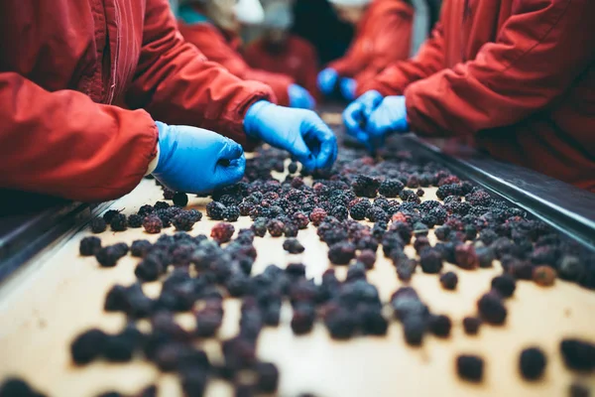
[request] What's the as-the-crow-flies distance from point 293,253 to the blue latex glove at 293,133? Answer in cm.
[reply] Estimated: 24.0 cm.
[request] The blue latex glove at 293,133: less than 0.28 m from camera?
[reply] No
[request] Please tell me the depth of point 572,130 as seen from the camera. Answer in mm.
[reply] I'd say 623 mm.
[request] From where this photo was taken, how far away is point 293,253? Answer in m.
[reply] Roughly 0.487 m from the viewpoint.
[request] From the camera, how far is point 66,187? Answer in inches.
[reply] I'd say 19.1 in.
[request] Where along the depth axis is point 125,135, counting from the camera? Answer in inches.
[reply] About 19.5 in.
